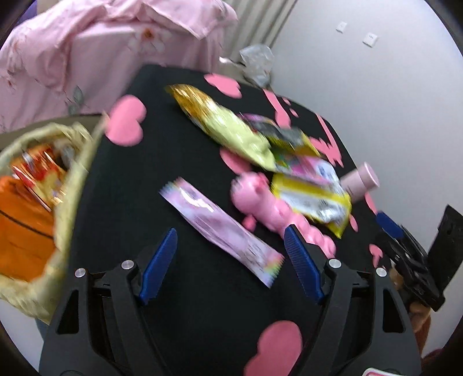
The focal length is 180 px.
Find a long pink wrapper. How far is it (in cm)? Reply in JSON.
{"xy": [220, 226], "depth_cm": 14.1}
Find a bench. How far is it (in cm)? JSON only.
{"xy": [179, 161], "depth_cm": 17.5}
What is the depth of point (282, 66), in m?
1.388
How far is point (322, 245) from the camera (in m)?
0.163
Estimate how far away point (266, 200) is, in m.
0.157
